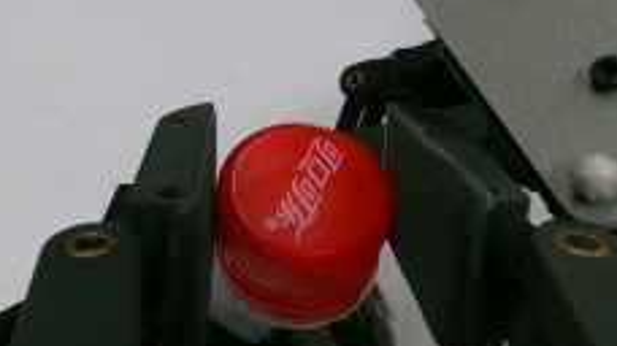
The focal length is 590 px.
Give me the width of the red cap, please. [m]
0.03 m

